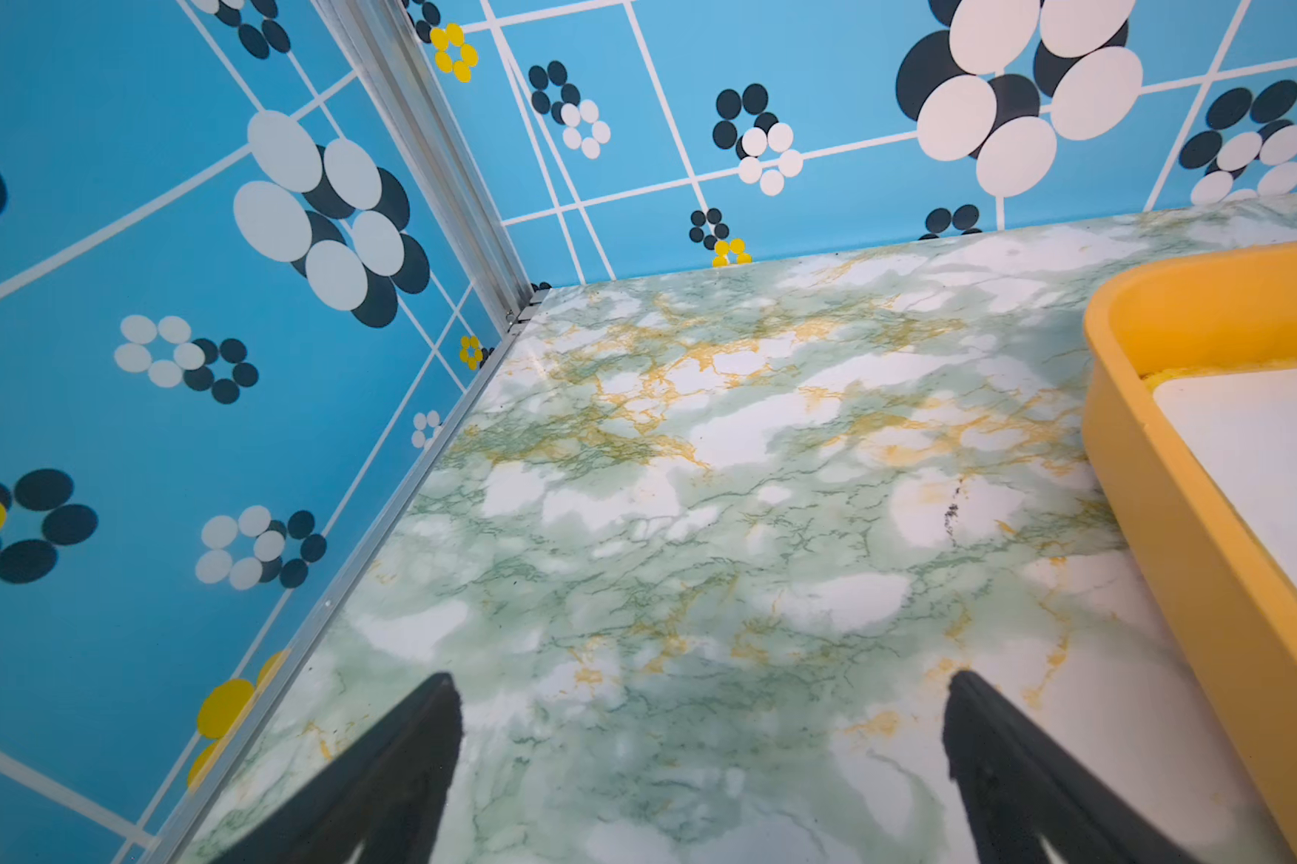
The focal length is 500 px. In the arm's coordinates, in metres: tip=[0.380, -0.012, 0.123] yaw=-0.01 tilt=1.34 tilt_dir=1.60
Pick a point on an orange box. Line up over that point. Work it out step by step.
Orange box: at (1271, 306)
Spot straight below the gripper: (758, 846)
Gap right in the image ~ 0.247 m
Gap up in the image ~ 0.151 m
Image right, in the arm's axes = (cos(yaw), sin(yaw)) = (cos(-0.01), sin(-0.01)) = (1.000, -0.010)
Image up, in the arm's axes = (-sin(yaw), cos(yaw)) = (0.010, 1.000)
Move = gap right * image right + gap up * image up = 0.247 * (1.000, -0.010) + 0.151 * (0.010, 1.000) = (0.249, 0.149) m
New position = tip + move = (0.380, -0.012) + (0.249, 0.149) = (0.629, 0.137) m
Length of the move = sqrt(0.249**2 + 0.149**2) = 0.290 m
Already lined up (within 0.02 m)? 0.290 >= 0.02, so no
